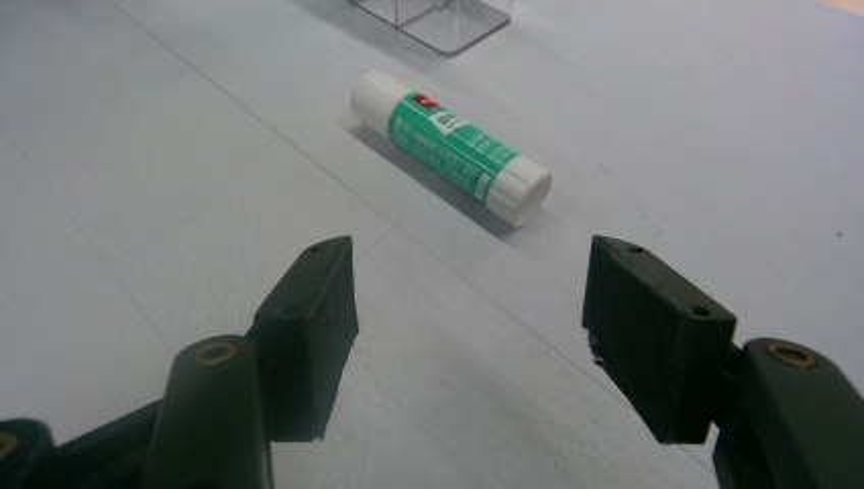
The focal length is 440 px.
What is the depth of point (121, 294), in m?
0.170
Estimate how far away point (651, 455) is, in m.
0.137
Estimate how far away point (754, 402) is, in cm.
5.9
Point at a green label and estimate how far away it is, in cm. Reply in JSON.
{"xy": [449, 143], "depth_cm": 17.9}
